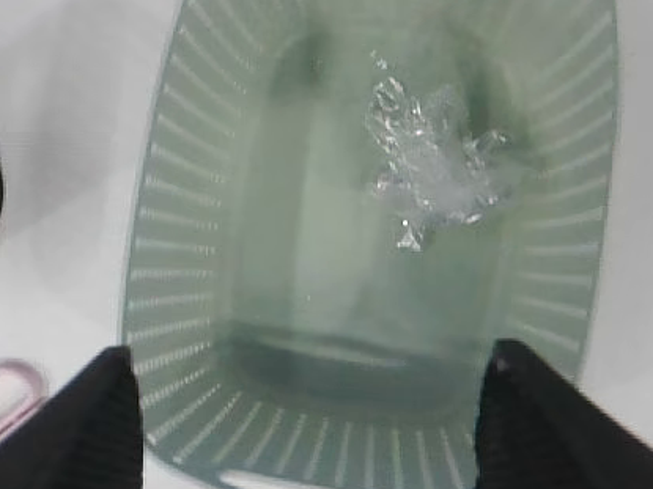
Query: What's the distance to the surface at column 260, row 203 from the camera position?
A. 348 mm B. 681 mm
Result: A.
Query: Let me know the depth of the surface at column 368, row 464.
A. 294 mm B. 146 mm
Result: A.
Query: Which one's further back, the surface at column 236, row 384 or the surface at column 515, row 373?
A. the surface at column 236, row 384 B. the surface at column 515, row 373
Result: A.
